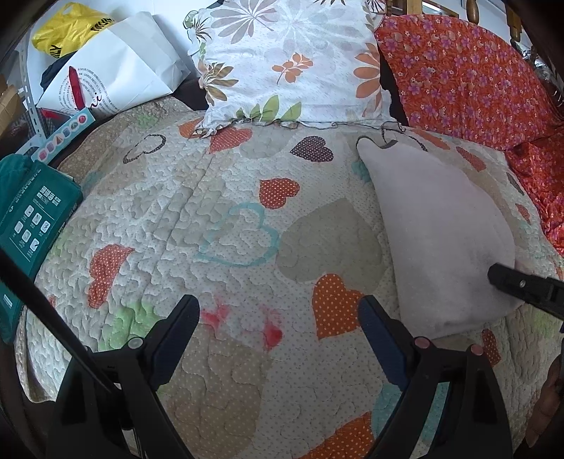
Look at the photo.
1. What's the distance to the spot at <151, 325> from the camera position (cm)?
It's about 16.6 centimetres away.
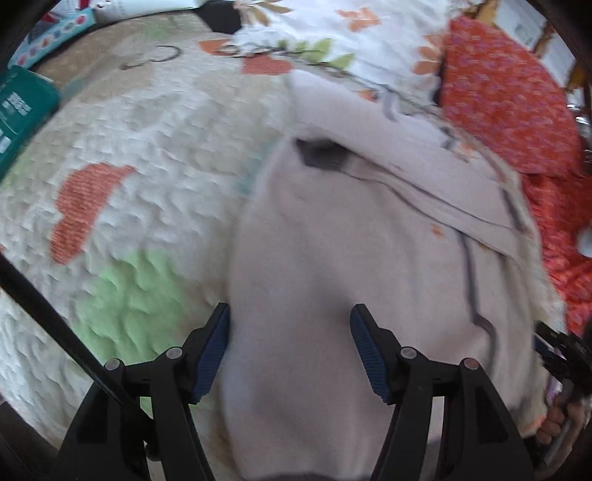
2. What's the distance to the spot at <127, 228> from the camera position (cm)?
It's about 10.4 centimetres away.
